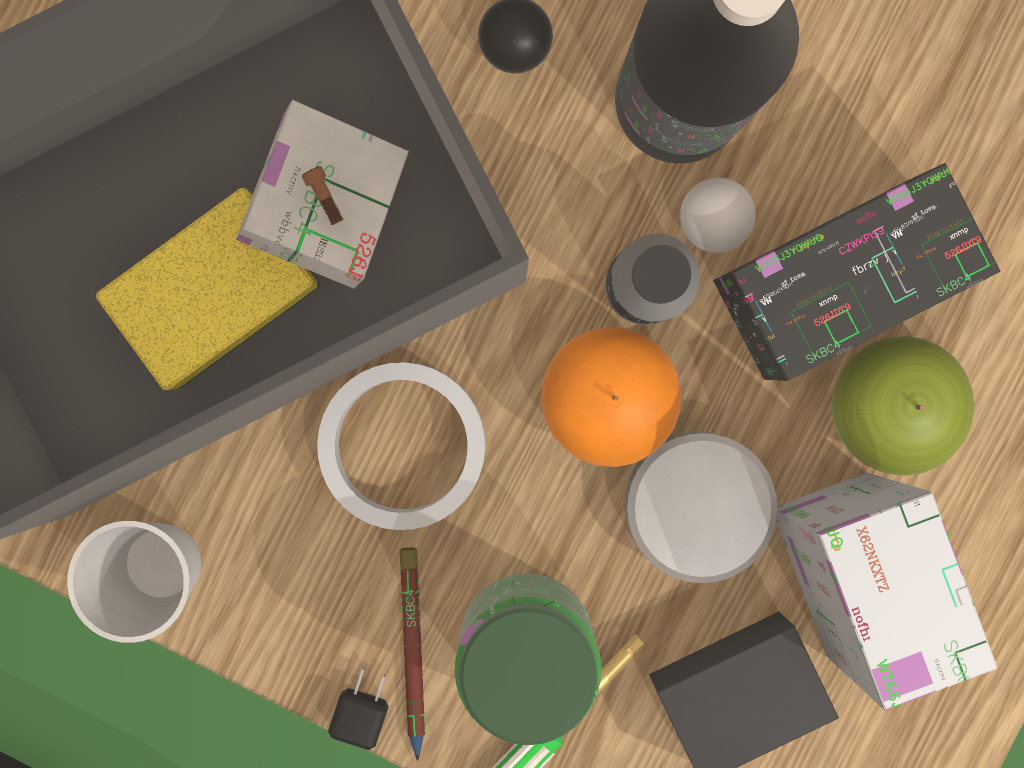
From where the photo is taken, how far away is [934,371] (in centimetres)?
91.8

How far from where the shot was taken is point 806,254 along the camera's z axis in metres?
0.897

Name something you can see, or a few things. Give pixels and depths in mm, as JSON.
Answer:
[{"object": "block", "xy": [744, 695], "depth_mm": 931}, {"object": "cup", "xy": [133, 579], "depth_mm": 982}]

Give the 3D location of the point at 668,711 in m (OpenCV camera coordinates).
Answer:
(0.087, 0.181, 0.932)

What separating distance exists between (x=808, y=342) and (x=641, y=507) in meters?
0.136

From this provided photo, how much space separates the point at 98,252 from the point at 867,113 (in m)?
0.456

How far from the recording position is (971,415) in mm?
931

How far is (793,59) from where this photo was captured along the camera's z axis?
795 millimetres

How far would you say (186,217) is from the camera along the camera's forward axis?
3.219 ft

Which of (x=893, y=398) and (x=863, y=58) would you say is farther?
(x=863, y=58)

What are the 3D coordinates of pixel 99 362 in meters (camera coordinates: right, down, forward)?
(-0.240, -0.013, 0.982)

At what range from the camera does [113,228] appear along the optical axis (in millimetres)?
981

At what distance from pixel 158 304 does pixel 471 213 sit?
187mm

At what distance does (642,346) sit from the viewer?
92.6cm

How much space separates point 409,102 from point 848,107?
0.840 ft

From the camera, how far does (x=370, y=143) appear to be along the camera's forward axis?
0.952 metres

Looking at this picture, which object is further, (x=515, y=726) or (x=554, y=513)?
(x=554, y=513)
